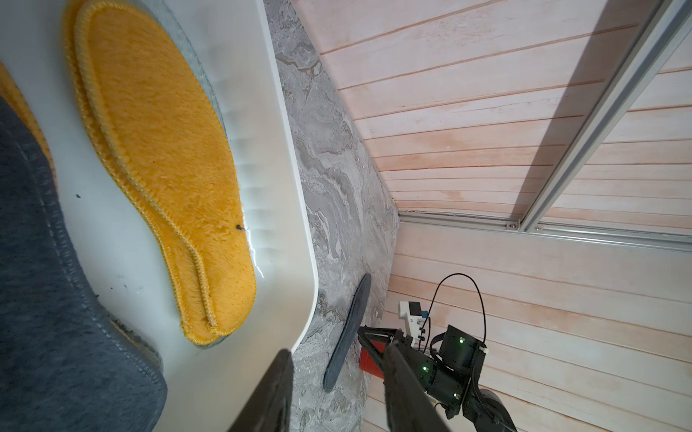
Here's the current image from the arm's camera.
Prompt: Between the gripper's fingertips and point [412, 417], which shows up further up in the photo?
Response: the gripper's fingertips

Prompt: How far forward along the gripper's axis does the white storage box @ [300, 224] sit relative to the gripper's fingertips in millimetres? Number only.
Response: 149

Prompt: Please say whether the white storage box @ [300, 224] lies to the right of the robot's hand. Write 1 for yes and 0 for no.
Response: 0

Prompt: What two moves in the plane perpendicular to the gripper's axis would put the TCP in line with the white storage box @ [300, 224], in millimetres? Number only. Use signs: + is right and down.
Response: -39, 23

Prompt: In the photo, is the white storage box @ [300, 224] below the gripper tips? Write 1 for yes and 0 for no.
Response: 0

